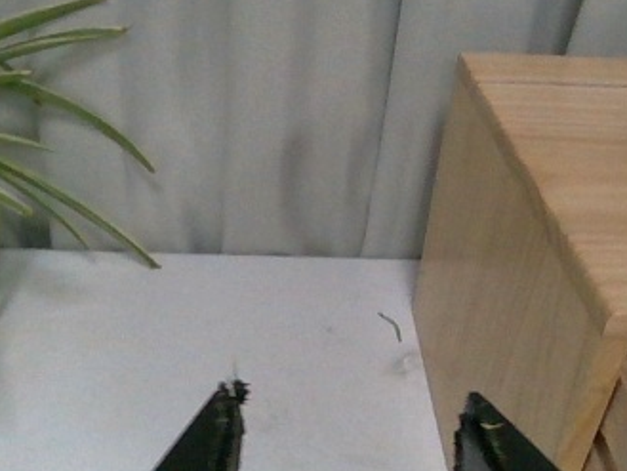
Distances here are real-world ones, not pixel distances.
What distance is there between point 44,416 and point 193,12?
287mm

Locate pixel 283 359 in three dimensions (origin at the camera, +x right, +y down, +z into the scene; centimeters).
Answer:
(-2.2, 8.7, 53.9)

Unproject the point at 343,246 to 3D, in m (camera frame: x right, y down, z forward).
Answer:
(0.025, 0.010, 0.644)

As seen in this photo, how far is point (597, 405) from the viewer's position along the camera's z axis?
285 mm

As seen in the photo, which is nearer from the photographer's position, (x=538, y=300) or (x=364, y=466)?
(x=538, y=300)

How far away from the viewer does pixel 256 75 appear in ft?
1.77

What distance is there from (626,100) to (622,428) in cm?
21.9

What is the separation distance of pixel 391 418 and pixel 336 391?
0.135 feet

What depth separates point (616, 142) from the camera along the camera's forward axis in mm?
381

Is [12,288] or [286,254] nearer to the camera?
[12,288]

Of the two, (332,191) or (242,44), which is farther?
(332,191)

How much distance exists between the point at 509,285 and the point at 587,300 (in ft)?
0.28

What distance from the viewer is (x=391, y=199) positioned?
1.990 ft

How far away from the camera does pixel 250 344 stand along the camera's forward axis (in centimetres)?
54.9

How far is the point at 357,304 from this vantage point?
1.963 ft

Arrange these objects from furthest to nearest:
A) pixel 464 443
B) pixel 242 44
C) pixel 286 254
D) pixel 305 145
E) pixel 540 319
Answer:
pixel 286 254 > pixel 305 145 > pixel 242 44 > pixel 540 319 > pixel 464 443

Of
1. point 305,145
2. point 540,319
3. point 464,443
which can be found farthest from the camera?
point 305,145

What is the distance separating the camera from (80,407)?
19.00 inches

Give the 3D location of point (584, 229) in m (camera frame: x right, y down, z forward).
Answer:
(0.106, -0.002, 0.306)

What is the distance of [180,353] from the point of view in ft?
1.75

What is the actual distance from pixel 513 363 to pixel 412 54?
9.86 inches

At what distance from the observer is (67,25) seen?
20.01 inches

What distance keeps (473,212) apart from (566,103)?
0.08 metres
